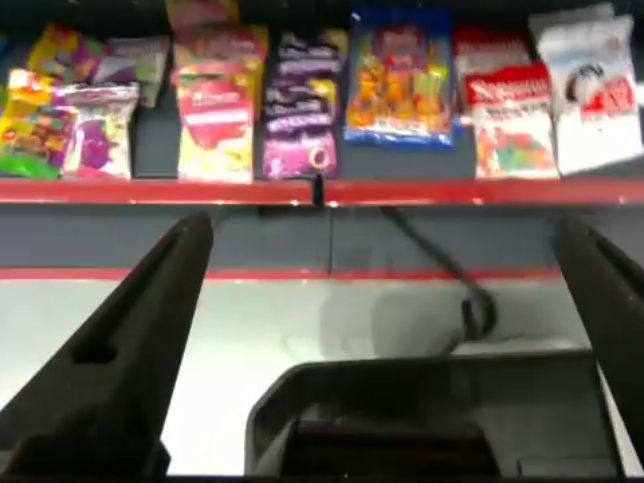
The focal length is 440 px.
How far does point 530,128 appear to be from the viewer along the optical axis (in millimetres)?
626

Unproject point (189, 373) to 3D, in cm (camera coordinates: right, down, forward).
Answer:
(-31.4, 32.0, 108.2)

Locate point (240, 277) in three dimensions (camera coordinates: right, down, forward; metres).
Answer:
(-0.183, 0.084, 1.040)

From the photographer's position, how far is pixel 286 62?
69.6 centimetres

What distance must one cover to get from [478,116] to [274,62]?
324 mm

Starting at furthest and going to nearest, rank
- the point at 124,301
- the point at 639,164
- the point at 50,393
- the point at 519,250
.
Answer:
1. the point at 519,250
2. the point at 639,164
3. the point at 124,301
4. the point at 50,393

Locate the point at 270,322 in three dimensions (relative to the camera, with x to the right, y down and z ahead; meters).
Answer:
(-0.122, 0.201, 1.091)

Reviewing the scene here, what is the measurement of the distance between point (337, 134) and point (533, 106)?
11.31 inches

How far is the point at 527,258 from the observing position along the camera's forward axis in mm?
1008

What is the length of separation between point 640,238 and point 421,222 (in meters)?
0.529

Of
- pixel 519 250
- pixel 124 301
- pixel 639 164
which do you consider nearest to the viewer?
pixel 124 301

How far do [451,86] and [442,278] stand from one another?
50.2 centimetres

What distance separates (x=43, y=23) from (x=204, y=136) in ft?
1.197

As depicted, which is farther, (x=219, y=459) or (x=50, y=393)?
(x=219, y=459)

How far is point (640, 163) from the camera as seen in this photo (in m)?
0.636

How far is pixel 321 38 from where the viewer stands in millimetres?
698

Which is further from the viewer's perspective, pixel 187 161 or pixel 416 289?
pixel 416 289

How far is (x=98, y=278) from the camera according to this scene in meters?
1.054

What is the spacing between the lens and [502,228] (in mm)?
1022

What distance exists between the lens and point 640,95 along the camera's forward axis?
631mm

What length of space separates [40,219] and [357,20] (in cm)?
86.1

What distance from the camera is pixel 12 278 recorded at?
3.545 ft

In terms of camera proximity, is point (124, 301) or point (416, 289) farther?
point (416, 289)
